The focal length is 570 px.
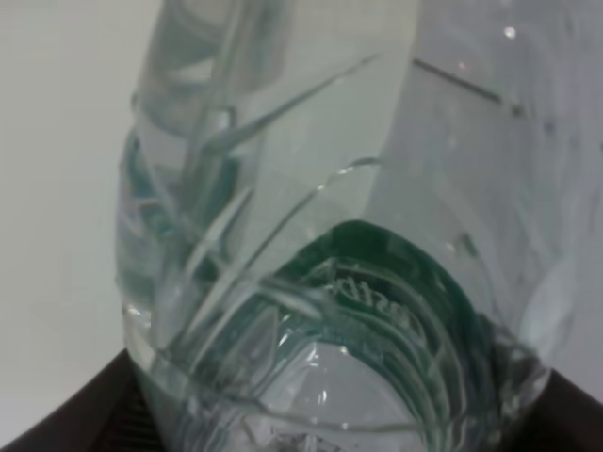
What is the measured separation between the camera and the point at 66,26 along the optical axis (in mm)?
224

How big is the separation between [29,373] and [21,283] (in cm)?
5.5

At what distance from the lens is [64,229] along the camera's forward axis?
25.4cm

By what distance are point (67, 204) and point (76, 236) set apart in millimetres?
17

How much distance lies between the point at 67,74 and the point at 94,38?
1.9cm

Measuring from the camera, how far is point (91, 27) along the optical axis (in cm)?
23.3

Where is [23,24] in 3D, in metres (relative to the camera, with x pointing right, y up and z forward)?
(-0.102, 0.074, 0.210)

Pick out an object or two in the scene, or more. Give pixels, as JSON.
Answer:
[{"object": "drink", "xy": [330, 282]}]

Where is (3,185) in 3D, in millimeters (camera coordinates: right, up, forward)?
(-118, 16, 228)

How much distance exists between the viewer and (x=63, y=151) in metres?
0.244

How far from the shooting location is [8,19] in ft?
0.673

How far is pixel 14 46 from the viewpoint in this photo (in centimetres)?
21.2

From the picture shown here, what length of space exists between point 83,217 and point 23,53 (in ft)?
0.246

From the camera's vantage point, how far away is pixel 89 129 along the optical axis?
25.0 centimetres

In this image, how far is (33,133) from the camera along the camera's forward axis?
233 millimetres
